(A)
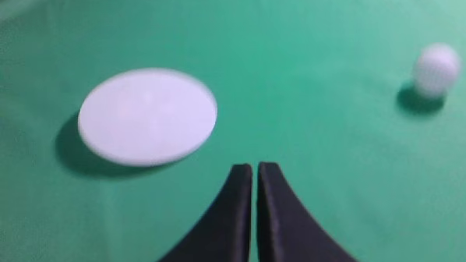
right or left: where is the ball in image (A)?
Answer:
Right.
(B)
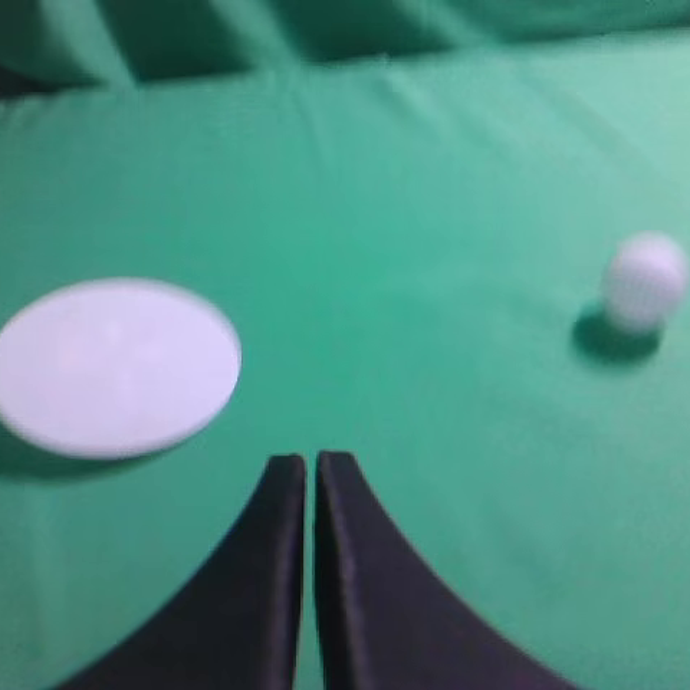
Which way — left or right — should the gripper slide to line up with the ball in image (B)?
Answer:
Right.
